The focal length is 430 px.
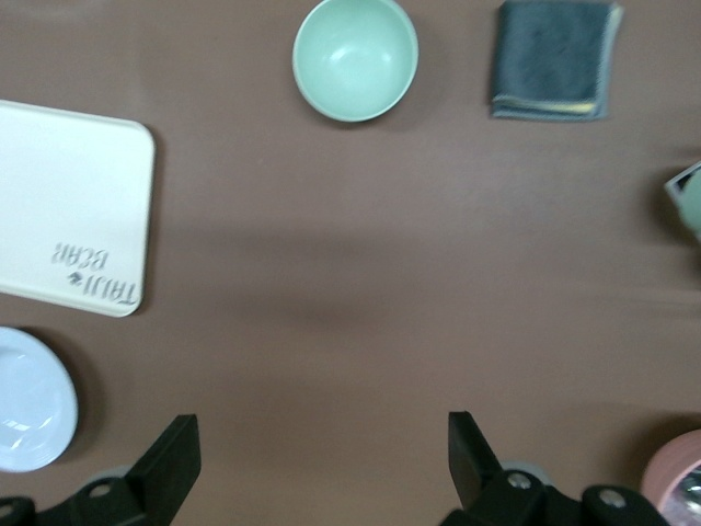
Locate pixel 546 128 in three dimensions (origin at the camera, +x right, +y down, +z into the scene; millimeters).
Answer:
(223, -157, 488)

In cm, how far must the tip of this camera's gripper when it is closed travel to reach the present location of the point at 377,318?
38.6

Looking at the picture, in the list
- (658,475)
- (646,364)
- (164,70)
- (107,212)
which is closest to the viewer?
(658,475)

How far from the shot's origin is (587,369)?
0.518 meters

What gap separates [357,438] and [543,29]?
547 millimetres

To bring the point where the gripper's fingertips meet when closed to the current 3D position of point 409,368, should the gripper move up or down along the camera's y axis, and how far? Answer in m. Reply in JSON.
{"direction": "down", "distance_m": 0.075}

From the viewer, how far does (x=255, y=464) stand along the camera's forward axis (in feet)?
1.977

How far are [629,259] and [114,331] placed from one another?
2.247 feet

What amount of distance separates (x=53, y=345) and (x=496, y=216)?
0.654 m

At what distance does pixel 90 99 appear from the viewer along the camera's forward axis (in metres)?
0.562

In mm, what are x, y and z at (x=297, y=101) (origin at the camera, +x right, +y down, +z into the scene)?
(-69, -202, 524)

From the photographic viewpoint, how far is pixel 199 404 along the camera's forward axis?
23.72 inches

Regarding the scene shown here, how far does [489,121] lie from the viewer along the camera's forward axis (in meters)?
0.495

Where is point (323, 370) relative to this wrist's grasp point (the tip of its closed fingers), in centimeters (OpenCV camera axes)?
(-2.9, 8.3, 40.4)

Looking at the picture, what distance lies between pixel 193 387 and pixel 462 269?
40.7 cm

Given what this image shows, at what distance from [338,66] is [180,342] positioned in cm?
42.2

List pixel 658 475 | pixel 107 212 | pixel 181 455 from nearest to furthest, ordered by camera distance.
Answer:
pixel 181 455 < pixel 658 475 < pixel 107 212

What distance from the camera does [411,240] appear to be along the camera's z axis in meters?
0.528

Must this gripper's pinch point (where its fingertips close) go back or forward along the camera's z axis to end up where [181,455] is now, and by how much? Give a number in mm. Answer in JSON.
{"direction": "back", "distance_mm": 31}

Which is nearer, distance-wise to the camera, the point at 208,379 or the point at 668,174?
the point at 668,174

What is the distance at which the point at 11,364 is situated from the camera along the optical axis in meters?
0.623

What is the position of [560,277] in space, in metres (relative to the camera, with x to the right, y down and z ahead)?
(0.249, 0.016, 0.508)

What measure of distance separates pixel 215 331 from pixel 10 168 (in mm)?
368

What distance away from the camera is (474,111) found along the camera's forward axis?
0.496 metres

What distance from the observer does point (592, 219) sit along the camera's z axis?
19.44 inches

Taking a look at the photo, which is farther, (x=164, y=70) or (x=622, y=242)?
(x=164, y=70)

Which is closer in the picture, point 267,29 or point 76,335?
point 267,29
